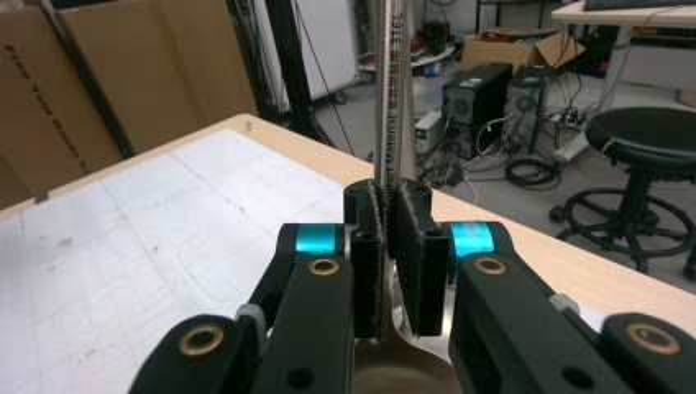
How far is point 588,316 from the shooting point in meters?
0.300

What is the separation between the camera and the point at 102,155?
1692 mm

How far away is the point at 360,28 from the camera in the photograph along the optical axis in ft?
9.925

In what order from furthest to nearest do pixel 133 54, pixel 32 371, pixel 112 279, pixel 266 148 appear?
pixel 133 54
pixel 266 148
pixel 112 279
pixel 32 371

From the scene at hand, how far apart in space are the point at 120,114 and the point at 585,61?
2926 mm

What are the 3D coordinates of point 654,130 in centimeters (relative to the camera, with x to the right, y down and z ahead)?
(77.6, -16.7, 89.7)

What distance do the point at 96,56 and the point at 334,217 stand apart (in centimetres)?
171.8

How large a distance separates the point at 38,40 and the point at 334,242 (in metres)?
1.938

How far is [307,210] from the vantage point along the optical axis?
0.481 meters

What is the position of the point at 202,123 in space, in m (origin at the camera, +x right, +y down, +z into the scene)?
(-0.831, -0.415, 2.040)

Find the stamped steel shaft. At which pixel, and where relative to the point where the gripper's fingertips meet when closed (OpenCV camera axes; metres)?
(391, 84), offset (0.002, -0.035, -0.022)

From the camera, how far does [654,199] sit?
114.6 cm

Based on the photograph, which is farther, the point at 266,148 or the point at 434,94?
the point at 434,94

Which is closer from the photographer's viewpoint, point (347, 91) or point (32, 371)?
point (32, 371)

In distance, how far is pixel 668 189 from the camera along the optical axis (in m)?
1.400

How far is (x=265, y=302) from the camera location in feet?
0.234

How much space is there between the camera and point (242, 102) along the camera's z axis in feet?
7.168

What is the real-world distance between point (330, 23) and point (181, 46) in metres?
1.042
